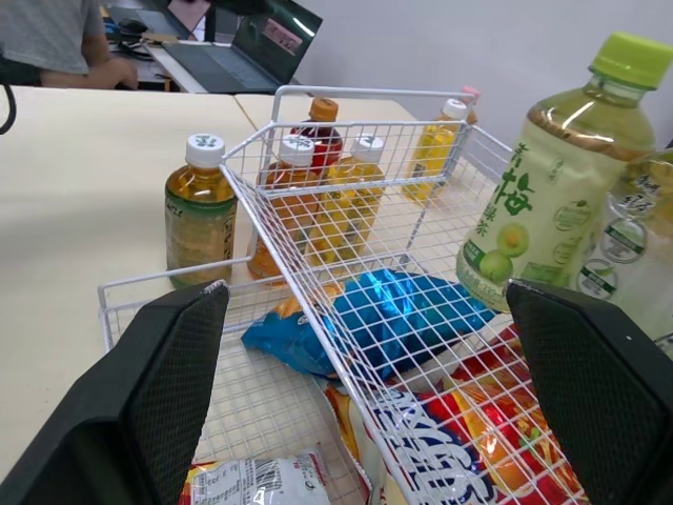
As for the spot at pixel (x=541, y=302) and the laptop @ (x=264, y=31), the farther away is the laptop @ (x=264, y=31).
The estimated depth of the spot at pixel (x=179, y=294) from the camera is 8.3 centimetres.
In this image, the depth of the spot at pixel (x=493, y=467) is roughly 22.4 centimetres.
